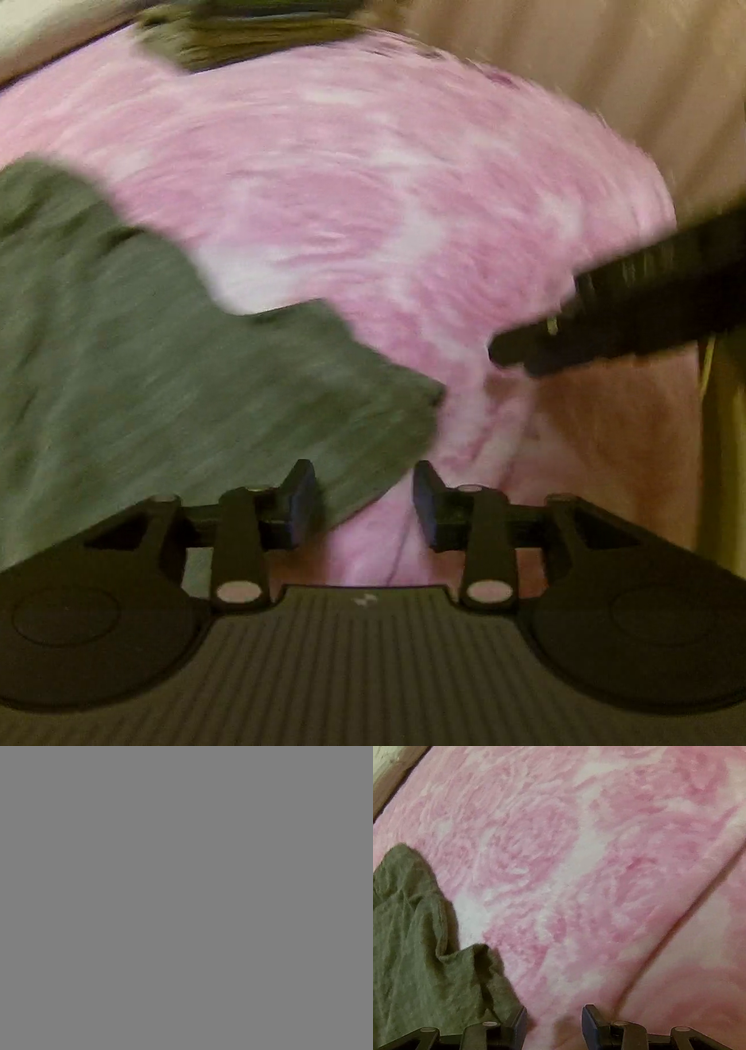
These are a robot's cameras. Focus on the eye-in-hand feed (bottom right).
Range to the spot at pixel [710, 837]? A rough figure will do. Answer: 0.17 m
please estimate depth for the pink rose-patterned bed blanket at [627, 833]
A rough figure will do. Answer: 0.22 m
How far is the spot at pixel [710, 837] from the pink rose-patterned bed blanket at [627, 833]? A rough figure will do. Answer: 0.07 m
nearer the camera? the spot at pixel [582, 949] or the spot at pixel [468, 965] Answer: the spot at pixel [582, 949]
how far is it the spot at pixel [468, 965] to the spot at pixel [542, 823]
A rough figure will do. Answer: 0.15 m
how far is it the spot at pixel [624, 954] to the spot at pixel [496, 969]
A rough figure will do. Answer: 0.11 m
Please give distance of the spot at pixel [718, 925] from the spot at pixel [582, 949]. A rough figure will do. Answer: 0.09 m
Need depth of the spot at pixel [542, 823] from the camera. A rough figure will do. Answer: 0.28 m
